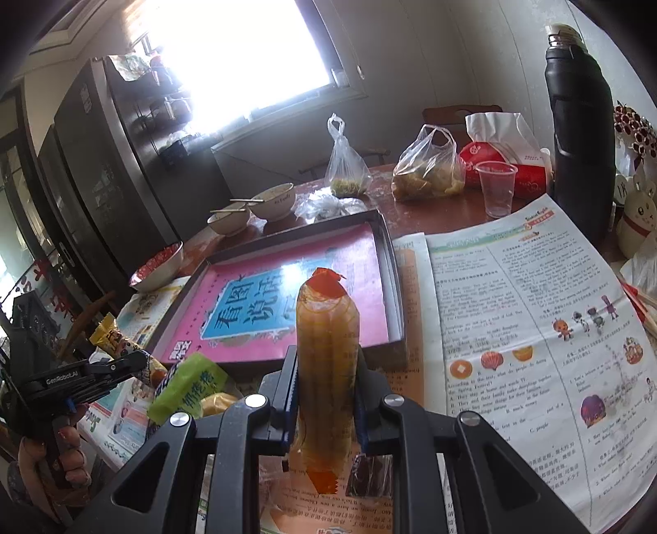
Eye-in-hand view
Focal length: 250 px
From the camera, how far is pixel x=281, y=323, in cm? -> I'd say 26.1 cm.
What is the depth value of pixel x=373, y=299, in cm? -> Looks like 24.4 cm.
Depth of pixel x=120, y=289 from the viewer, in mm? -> I'd estimate 1065 mm.
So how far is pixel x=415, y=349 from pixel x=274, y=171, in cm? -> I get 138.1 cm.
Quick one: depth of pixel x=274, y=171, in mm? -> 1317 mm or so.
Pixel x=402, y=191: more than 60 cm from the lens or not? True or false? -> False.
